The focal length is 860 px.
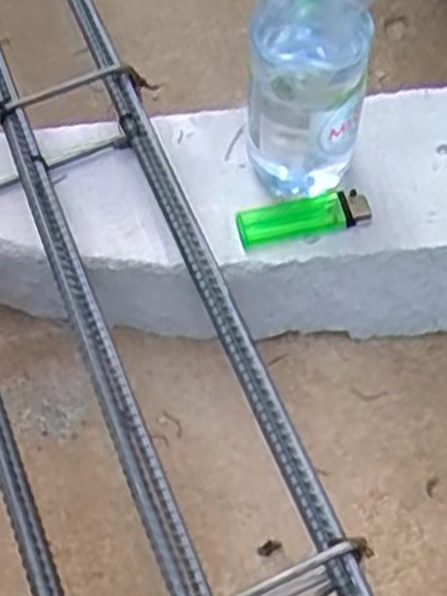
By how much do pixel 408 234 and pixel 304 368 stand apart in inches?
4.48

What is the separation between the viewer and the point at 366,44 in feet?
1.468

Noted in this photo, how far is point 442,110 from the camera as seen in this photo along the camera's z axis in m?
0.579

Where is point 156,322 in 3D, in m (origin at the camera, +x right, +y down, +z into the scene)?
(-0.043, 0.015, 0.558)

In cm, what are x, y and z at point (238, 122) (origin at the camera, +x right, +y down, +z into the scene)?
(1.0, -11.9, 57.4)

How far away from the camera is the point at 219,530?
0.522 meters

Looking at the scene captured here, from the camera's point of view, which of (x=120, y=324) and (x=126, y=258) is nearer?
(x=126, y=258)

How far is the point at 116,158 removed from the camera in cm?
55.7

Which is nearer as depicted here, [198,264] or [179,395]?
[198,264]

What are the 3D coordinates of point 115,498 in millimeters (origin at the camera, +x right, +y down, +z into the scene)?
(-66, 122, 531)

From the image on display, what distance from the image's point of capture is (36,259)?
53.3cm

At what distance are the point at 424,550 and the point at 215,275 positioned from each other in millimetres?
218

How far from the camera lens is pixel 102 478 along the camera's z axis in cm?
53.7

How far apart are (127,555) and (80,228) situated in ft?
0.658

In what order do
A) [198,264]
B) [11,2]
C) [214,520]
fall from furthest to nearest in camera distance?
[11,2] → [214,520] → [198,264]

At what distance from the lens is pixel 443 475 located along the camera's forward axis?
0.539 metres

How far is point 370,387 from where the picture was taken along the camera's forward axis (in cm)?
56.3

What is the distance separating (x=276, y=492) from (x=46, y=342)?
0.605 feet

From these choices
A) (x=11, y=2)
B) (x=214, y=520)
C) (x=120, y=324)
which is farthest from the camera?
(x=11, y=2)

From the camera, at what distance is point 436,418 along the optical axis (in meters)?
0.555

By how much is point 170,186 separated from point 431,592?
0.919 feet

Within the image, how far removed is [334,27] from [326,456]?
26.2cm

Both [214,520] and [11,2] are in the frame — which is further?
[11,2]
